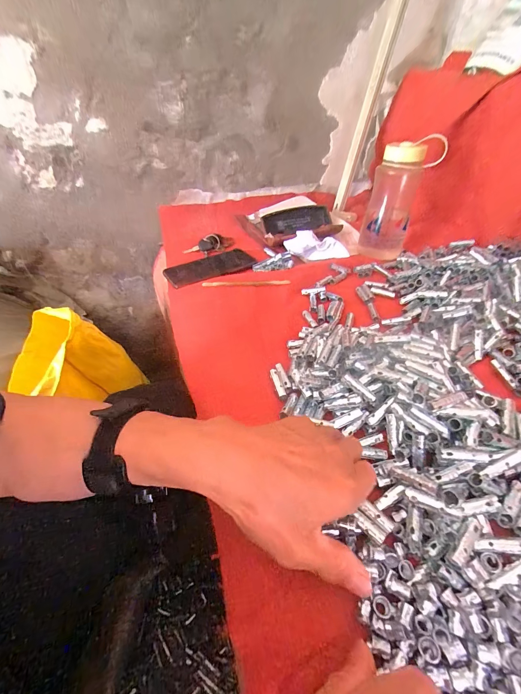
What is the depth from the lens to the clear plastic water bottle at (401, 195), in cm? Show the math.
Edge pixels: (431, 134), (373, 258)
Actual size parallel to the image plane ~ 25.3 cm
Size in pixels = sqrt((431 - 373)**2 + (258 - 134)**2) = 137 px
Focal length ~ 290 px
Depth = focal length * actual size / size in pixels = 290 * 25.3 / 137 = 53.6 cm
